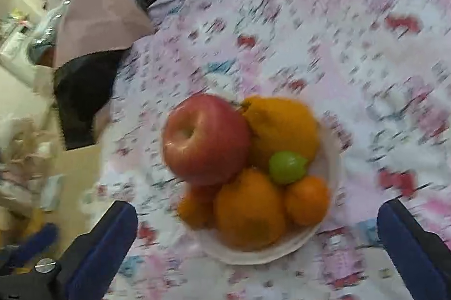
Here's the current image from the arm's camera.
Which one could be packed into the other's tight-fitting case, the green fruit located at (285, 165) or the red apple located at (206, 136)?
the green fruit
When resizing the outline of the green fruit located at (285, 165) to match the red apple, would a scale factor above 1 be an error?
no
If the robot visits the red apple first and then the green fruit located at (285, 165), which way does it travel between them, right or left?
right
Swiping on a touchscreen showing this image from the green fruit located at (285, 165) straight over to the red apple, would the swipe go left or right?
left
